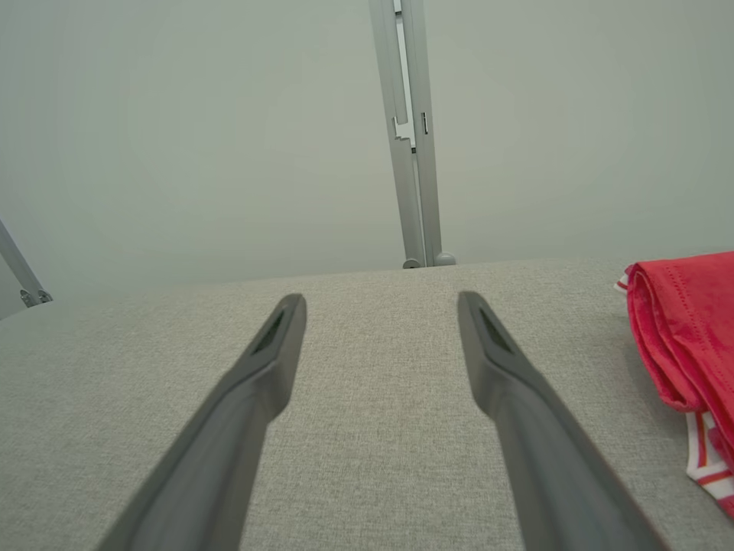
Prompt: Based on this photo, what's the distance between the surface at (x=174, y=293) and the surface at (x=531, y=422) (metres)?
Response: 0.518 m

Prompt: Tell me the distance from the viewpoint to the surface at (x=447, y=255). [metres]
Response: 0.739 m

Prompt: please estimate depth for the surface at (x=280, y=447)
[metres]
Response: 0.244 m

